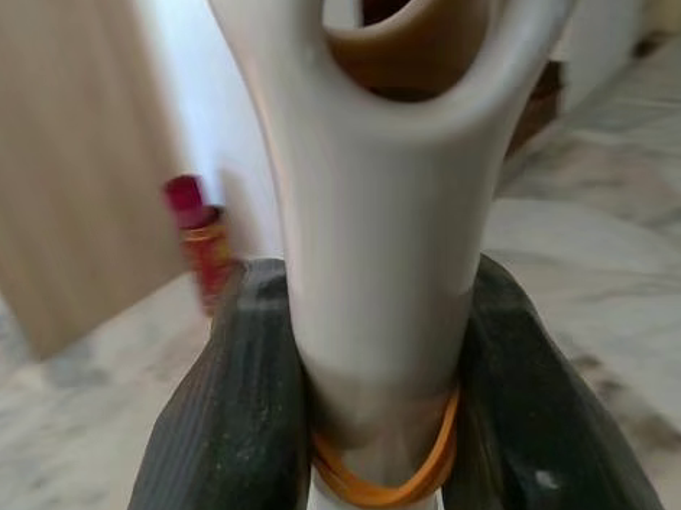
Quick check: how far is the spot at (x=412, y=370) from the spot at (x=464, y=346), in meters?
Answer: 0.010
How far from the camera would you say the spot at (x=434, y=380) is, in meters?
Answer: 0.069
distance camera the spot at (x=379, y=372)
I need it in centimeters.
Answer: 6.6
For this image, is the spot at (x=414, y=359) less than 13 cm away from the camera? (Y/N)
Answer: Y
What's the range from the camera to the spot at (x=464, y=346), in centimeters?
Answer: 7.3
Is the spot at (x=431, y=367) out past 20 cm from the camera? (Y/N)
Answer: N
